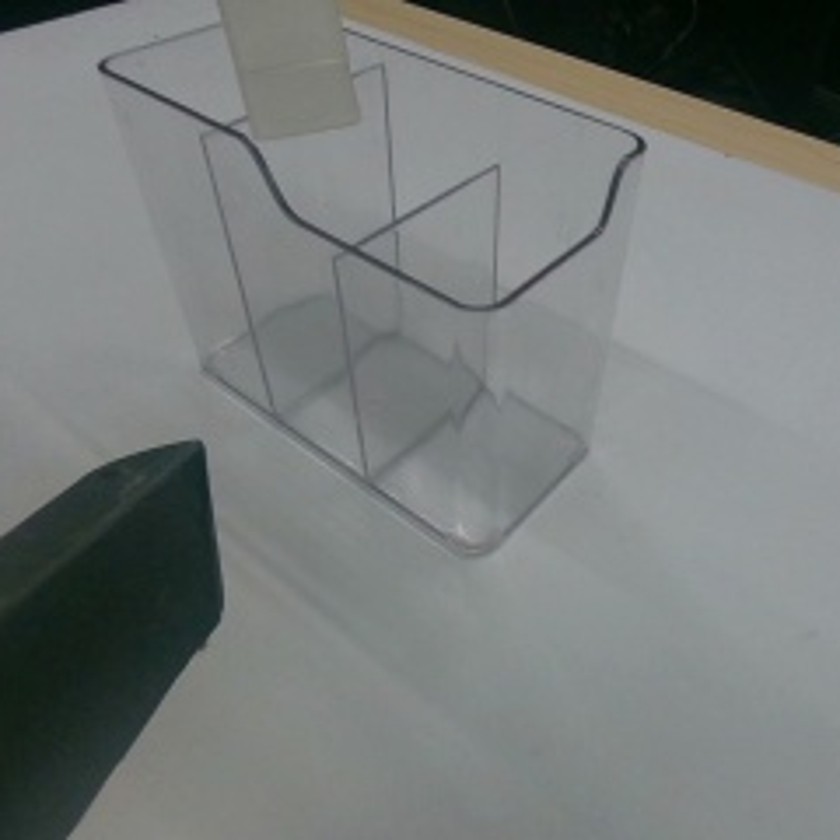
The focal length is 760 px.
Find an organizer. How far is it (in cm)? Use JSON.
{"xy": [460, 169], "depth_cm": 20.7}
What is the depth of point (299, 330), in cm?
19.4
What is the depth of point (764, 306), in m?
0.297
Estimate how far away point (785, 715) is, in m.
0.183
